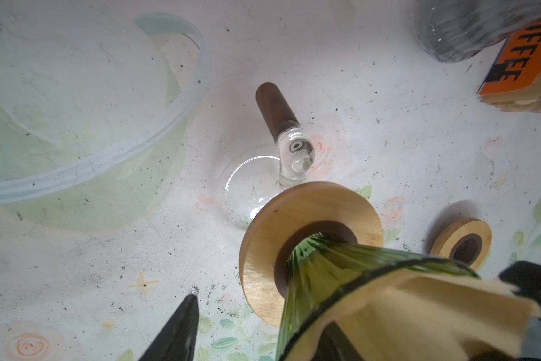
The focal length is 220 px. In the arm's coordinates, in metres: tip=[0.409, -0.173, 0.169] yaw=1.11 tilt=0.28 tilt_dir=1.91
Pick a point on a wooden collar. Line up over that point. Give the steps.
Wooden collar: pixel (264, 239)
Spot straight below the gripper: (236, 258)
Offset right in the image ≈ 0.015 m
Offset up in the image ≈ 0.012 m
Image right, in the arm's axes = (cos(yaw), sin(yaw)) = (cos(1.11), sin(1.11)) = (0.445, 0.896)
Image up, in the arm's axes = (-sin(yaw), cos(yaw)) = (-0.896, 0.445)
Move = offset right × image right + offset up × image up = 0.015 × (0.445, 0.896) + 0.012 × (-0.896, 0.445) = (-0.004, 0.019) m
New position = tip + move = (0.409, -0.173) + (-0.004, 0.019) = (0.405, -0.154) m
Distance to move = √((-0.004)² + 0.019²) = 0.019 m
Lined up to begin with (within 0.02 m)? 0.019 < 0.02, so yes
